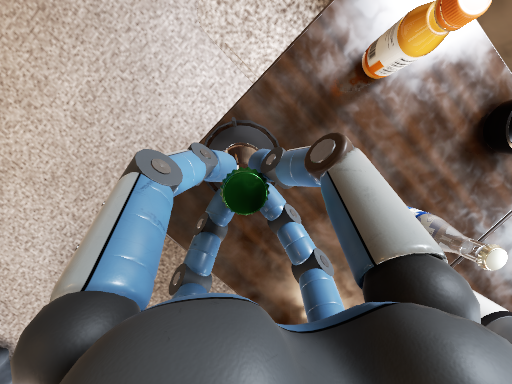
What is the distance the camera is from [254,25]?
74.2 centimetres

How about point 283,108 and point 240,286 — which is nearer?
point 283,108

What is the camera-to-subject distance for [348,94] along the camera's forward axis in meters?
0.360

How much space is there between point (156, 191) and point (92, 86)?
0.925 m

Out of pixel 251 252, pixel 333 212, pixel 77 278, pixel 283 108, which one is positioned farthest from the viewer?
pixel 251 252

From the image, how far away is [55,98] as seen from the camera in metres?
0.742

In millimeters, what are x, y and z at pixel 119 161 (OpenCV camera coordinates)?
(-505, -113, 792)

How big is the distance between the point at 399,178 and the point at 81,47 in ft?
3.355

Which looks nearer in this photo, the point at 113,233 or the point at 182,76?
the point at 113,233

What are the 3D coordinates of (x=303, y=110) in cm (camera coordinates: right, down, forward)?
(8.0, -13.7, 35.9)

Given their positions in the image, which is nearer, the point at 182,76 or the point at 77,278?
the point at 77,278

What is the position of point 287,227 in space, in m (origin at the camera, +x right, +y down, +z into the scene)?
(0.023, 0.026, 0.159)

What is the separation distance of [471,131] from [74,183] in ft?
3.742

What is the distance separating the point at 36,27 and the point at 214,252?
1.057m

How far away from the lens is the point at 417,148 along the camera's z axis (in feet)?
1.260

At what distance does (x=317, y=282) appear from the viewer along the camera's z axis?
0.437 ft

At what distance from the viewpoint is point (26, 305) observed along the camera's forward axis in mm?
862

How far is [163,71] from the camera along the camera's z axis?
750mm

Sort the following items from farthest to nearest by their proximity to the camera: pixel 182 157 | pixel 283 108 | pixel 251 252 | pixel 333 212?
pixel 251 252 → pixel 283 108 → pixel 182 157 → pixel 333 212

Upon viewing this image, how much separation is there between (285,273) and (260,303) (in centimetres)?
7.8

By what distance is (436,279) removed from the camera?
46mm

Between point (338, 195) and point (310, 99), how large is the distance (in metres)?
0.328

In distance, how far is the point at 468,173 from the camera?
0.399 metres
